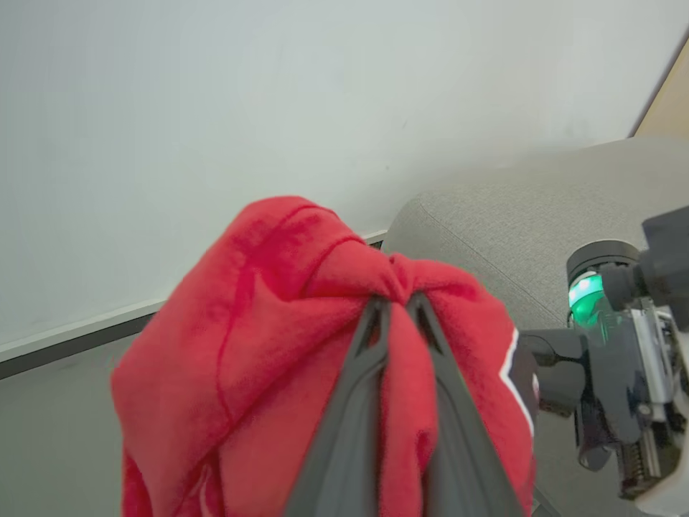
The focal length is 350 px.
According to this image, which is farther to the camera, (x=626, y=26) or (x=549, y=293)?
(x=626, y=26)

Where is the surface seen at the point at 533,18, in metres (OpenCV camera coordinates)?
(0.430, -0.552, 0.758)

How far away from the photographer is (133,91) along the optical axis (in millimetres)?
506

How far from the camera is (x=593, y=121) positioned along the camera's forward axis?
3.777 feet

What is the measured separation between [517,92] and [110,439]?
1132 millimetres

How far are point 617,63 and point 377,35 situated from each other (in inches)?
36.87

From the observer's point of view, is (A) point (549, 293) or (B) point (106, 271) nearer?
(A) point (549, 293)

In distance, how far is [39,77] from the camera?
1.483 feet

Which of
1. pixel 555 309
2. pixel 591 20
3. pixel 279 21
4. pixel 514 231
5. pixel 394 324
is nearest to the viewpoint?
pixel 394 324

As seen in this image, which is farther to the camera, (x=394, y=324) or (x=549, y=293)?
(x=549, y=293)

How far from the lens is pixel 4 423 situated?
1.942ft

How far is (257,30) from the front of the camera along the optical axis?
0.532 m

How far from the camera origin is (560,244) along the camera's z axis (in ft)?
1.481

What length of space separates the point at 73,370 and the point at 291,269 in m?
0.764

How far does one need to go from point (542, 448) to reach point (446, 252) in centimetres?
29.2

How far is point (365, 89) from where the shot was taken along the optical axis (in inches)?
26.35

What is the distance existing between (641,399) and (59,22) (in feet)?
2.077

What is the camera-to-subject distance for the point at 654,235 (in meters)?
0.105

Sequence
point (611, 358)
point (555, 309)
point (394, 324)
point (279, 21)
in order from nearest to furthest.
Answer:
point (394, 324), point (611, 358), point (555, 309), point (279, 21)

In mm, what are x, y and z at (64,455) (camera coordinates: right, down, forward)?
(-429, 303, 558)

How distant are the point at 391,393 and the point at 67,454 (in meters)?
0.711

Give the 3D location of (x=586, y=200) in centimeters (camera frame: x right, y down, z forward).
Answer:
(39.1, -9.5, 52.2)

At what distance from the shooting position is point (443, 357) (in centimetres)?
7.9
